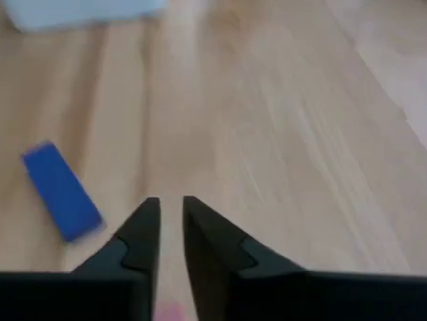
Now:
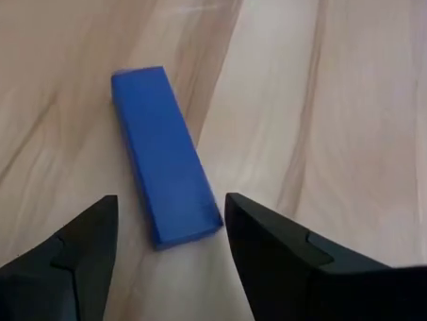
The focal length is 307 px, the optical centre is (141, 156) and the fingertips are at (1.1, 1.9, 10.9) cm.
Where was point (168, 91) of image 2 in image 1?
[59, 156]
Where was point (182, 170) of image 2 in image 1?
[75, 200]
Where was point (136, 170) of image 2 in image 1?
[47, 208]
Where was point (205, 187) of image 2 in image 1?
[90, 205]
